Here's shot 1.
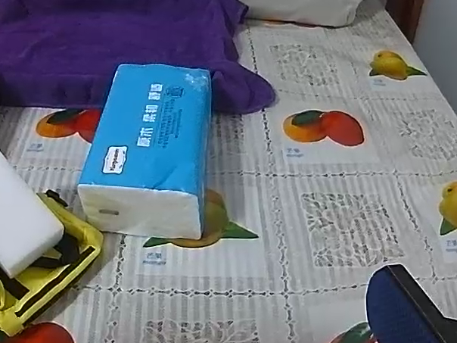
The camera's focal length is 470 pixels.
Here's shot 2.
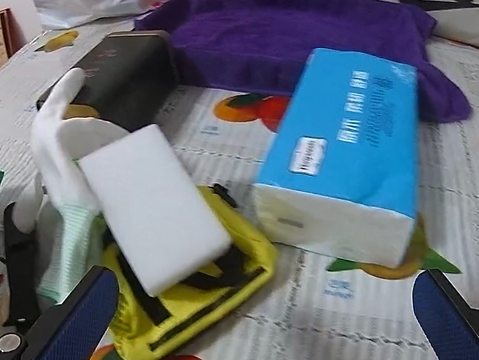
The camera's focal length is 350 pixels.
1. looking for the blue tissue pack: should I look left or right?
right
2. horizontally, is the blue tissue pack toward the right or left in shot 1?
left
